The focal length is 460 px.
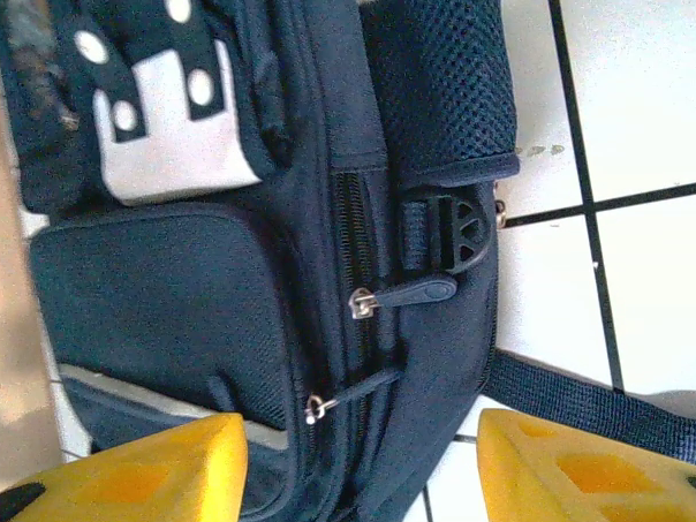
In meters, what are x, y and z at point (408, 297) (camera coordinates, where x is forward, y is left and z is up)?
(0.170, -0.023, -0.014)

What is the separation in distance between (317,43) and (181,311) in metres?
0.14

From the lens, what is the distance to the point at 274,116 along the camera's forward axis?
0.581ft

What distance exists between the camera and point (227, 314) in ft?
0.68

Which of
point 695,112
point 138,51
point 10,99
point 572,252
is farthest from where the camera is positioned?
point 10,99

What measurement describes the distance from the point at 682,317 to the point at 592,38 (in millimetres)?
107

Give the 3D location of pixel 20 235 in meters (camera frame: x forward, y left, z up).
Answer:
(0.661, 0.480, 0.037)

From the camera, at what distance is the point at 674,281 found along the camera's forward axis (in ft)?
0.53

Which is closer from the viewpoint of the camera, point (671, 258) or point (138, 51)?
point (671, 258)

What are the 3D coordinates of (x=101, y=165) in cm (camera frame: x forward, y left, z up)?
(25.6, 13.9, 5.4)

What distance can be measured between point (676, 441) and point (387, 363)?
10.6 cm

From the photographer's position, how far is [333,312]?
0.19 metres

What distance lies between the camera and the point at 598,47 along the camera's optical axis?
6.59 inches

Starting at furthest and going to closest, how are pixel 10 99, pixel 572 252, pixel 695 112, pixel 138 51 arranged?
pixel 10 99 → pixel 138 51 → pixel 572 252 → pixel 695 112

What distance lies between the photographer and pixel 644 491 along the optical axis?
6.1cm

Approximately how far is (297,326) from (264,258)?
31 mm

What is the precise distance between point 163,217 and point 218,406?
0.10 metres

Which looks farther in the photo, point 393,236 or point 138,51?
point 138,51

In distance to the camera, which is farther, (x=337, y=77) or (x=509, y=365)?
(x=509, y=365)

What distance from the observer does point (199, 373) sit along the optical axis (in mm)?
228

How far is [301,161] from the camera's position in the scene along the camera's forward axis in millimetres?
179

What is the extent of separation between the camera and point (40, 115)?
0.984ft
